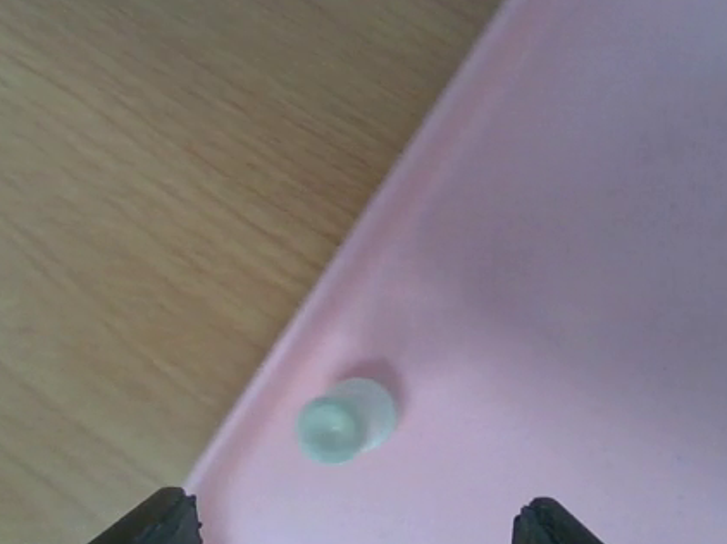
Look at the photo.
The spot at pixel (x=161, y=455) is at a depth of 163 millimeters.
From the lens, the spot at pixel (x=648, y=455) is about 141 millimeters away.
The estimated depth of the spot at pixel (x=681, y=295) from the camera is 143 millimeters.
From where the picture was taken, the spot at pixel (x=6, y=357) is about 173 millimeters away.
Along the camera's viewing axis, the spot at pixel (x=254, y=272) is 163 millimeters out.
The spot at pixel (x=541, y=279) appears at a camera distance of 148 millimeters.
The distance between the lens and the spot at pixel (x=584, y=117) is 149 millimeters.
